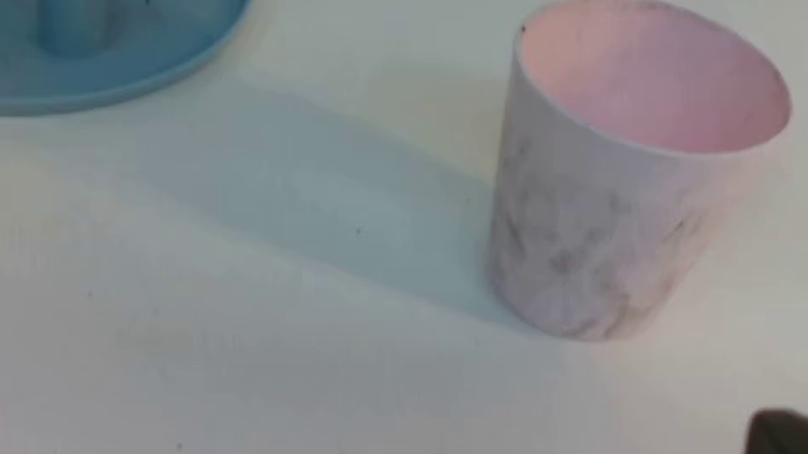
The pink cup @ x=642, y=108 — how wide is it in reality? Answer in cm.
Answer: Approx. 6.9 cm.
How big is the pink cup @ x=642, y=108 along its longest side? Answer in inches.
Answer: Approx. 4.2 in.
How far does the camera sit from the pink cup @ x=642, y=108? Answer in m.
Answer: Approx. 0.351 m.
